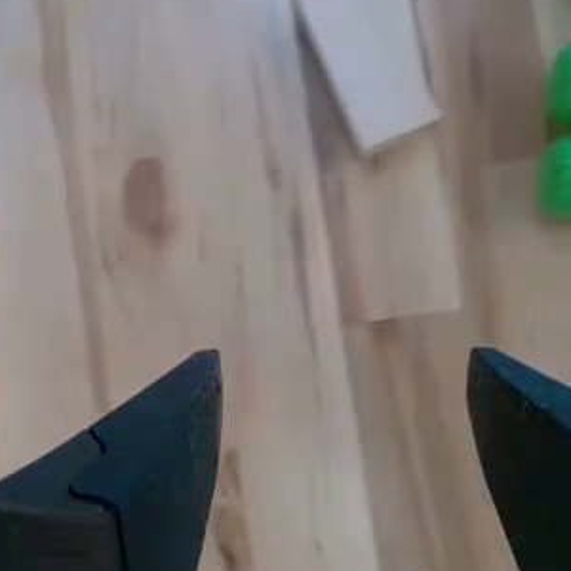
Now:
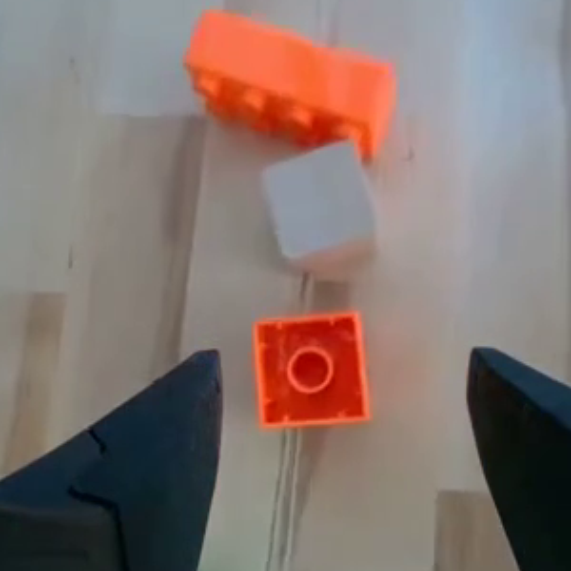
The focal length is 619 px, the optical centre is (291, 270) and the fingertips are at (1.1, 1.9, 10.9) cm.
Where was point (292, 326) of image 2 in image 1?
out of view
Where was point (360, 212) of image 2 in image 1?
out of view
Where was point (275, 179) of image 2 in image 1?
out of view
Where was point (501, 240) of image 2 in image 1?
[23, 270]
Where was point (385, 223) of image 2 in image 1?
out of view
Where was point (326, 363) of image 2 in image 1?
out of view
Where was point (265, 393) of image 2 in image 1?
out of view
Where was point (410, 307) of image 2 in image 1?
out of view
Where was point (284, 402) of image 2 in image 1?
out of view
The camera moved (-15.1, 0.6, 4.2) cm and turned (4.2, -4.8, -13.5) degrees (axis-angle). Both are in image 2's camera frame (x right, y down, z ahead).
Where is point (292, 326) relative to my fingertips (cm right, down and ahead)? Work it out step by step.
Same point in image 1: out of view, so can't triangulate
Depth by eye ~ 18.5 cm
Right of the camera = (x - centre x) * depth / focal length = (292 - 291) * 18.5 / 619 = 0.0 cm
Down from the camera = (y - centre y) * depth / focal length = (326 - 270) * 18.5 / 619 = 1.7 cm
Offset = (right, down, depth) - fingertips = (0.0, 1.7, 18.5) - (1.1, 1.9, 10.9) = (-1.1, -0.2, 7.6) cm
Between the fingers? no
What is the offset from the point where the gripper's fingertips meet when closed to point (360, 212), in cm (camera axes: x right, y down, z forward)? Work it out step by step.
Same point in image 1: out of view, so can't triangulate
Depth by eye ~ 18.0 cm
Right of the camera = (x - centre x) * depth / focal length = (360 - 291) * 18.0 / 619 = 2.0 cm
Down from the camera = (y - centre y) * depth / focal length = (212 - 270) * 18.0 / 619 = -1.7 cm
Offset = (right, down, depth) - fingertips = (2.0, -1.7, 18.0) - (1.1, 1.9, 10.9) = (0.9, -3.6, 7.1) cm
Between the fingers? no
